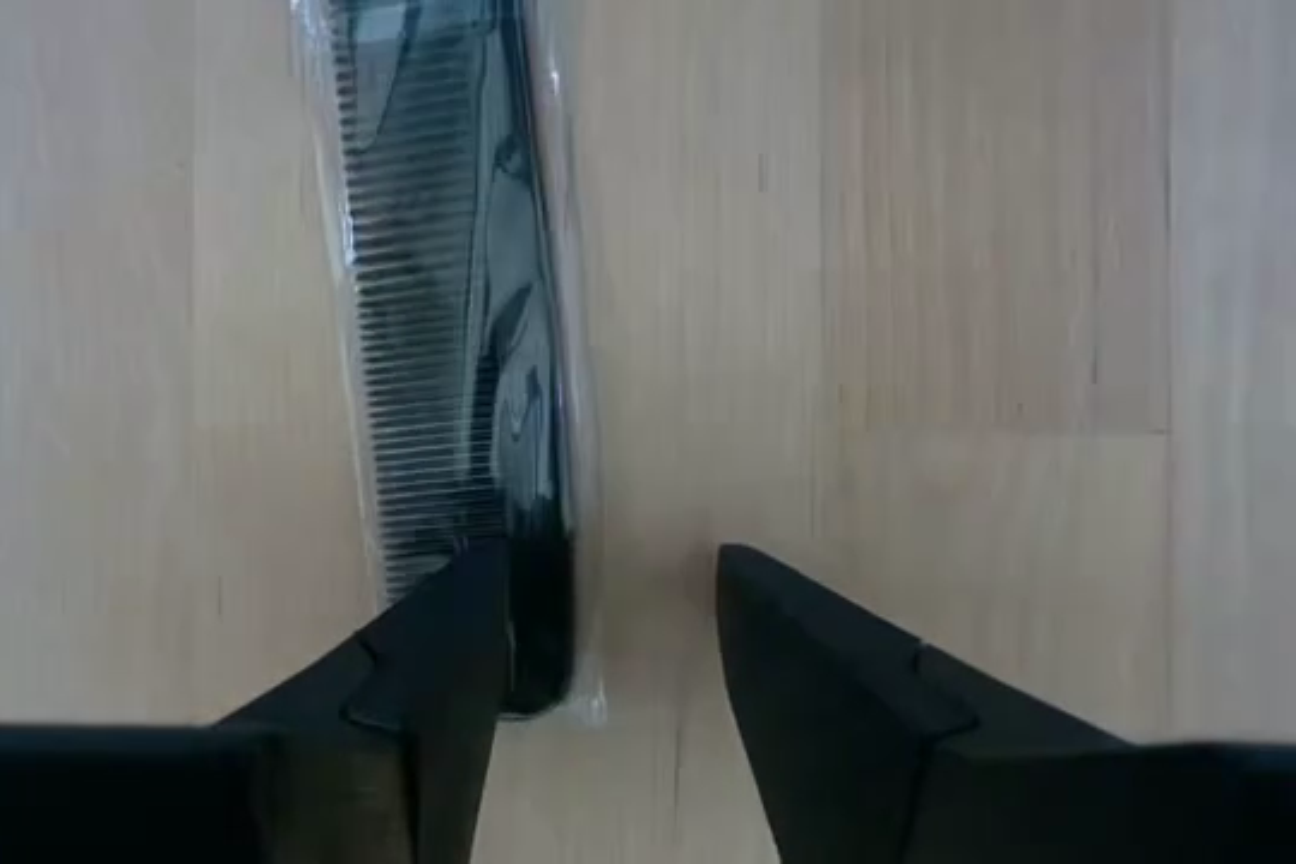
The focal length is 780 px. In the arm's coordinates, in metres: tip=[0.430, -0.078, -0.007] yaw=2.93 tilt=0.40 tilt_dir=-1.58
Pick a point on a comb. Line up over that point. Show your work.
Comb: at (536, 598)
Going straight down, the gripper lands at: (609, 575)
Gap right in the image ~ -0.010 m
Gap up in the image ~ -0.003 m
Image right, in the arm's axes = (cos(yaw), sin(yaw)) = (cos(2.93), sin(2.93)) = (-0.978, 0.210)
Image up, in the arm's axes = (-sin(yaw), cos(yaw)) = (-0.210, -0.978)
Move = gap right * image right + gap up * image up = -0.010 * (-0.978, 0.210) + (-0.003) * (-0.210, -0.978) = (0.010, 0.001) m
Goal = tip + move = (0.430, -0.078) + (0.010, 0.001) = (0.440, -0.077) m
Length of the move = sqrt(0.010**2 + 0.001**2) = 0.010 m
Lined up already (within 0.02 m)? 0.010 < 0.02, so yes
